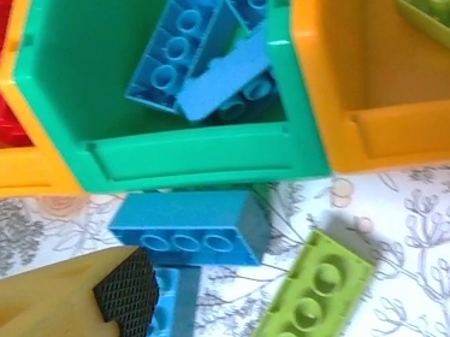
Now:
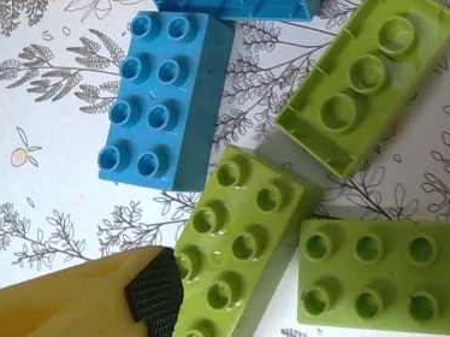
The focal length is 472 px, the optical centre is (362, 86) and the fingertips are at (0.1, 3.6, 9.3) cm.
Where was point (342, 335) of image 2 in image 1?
out of view
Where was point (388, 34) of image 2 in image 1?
[320, 276]
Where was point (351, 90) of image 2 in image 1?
[296, 329]
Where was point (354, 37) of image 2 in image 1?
[295, 280]
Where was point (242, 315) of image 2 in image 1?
out of view
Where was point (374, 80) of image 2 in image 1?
[313, 317]
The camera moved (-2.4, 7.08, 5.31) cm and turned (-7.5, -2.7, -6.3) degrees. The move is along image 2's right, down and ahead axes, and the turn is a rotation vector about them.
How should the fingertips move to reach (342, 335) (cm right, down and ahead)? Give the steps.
In image 1: out of view, so can't triangulate
Estimated depth ≈ 15.0 cm
Right of the camera = (x - centre x) * depth / focal length = (342 - 362) * 15.0 / 472 = -0.6 cm
Down from the camera = (y - centre y) * depth / focal length = (335 - 86) * 15.0 / 472 = 7.9 cm
From the fingertips = (right, down, depth) - fingertips = (-0.6, 7.9, 15.0) - (0.1, 3.6, 9.3) = (-0.7, 4.3, 5.7) cm
Between the fingers? no
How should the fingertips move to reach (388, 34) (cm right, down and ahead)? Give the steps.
In image 1: (320, 276)
Lens distortion: small
With the camera's turn undone = (320, 276) rotated by (7.5, 2.7, 6.3) degrees = (327, 203)
Disparity in y = 203 - 34 = 169 px
Pixels from centre = 203 - 86 = 117 px
Depth = (focal length * move down - pixels from centre * move ahead) / disparity = (472 * 7.08 - 117 * 5.31) / 169 = (3341.76 - 621.27) / 169 = 2720.49 / 169 = 16.1 cm
Right of the camera = (x - centre x) * depth / focal length = (388 - 362) * 16.1 / 472 = 0.9 cm
Down from the camera = (y - centre y) * depth / focal length = (34 - 86) * 16.1 / 472 = -1.8 cm
From the fingertips = (right, down, depth) - fingertips = (0.9, -1.8, 16.1) - (0.1, 3.6, 9.3) = (0.8, -5.4, 6.8) cm
Between the fingers? no
